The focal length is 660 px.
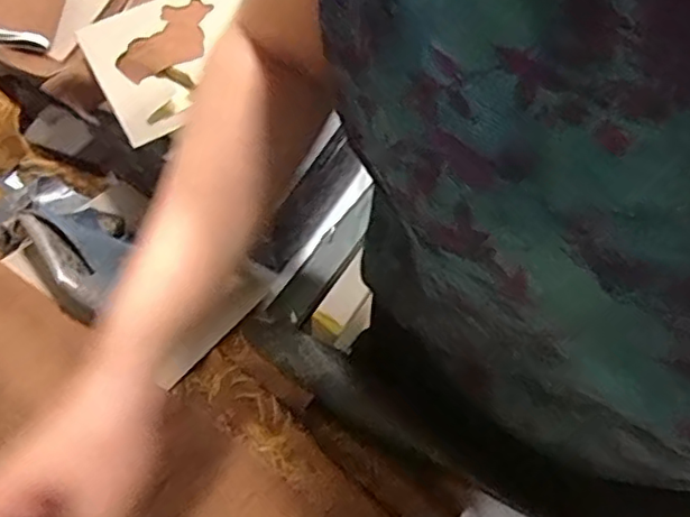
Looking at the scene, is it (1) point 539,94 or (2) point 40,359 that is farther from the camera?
(2) point 40,359

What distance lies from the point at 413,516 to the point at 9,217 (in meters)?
0.462

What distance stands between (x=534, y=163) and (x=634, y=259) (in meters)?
0.043

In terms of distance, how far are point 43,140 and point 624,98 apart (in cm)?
69.3

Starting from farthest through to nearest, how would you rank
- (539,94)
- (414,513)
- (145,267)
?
1. (414,513)
2. (145,267)
3. (539,94)

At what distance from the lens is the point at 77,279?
1.866 ft

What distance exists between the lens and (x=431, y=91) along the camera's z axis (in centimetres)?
23.2

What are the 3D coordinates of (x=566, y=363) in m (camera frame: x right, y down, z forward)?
(0.083, 0.039, 0.257)

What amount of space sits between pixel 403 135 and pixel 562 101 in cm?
6.2

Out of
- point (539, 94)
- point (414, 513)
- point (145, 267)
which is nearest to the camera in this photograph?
point (539, 94)

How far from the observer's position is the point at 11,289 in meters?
0.600

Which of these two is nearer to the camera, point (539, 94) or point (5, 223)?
point (539, 94)

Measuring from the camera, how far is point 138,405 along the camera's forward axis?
13.28 inches

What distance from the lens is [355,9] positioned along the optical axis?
24.5 centimetres

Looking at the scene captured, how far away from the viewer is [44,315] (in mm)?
588

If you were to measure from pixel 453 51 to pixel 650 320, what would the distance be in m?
0.109

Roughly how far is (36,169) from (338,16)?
1.791ft

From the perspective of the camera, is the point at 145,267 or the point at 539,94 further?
the point at 145,267

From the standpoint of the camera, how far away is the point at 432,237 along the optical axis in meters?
0.266

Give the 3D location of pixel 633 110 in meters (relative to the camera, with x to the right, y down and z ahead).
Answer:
(0.083, -0.043, 0.193)

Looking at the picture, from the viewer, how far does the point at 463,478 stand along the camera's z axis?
23.67 inches

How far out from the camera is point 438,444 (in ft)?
2.022

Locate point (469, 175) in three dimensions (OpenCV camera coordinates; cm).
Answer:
(4.4, -3.0, 23.6)
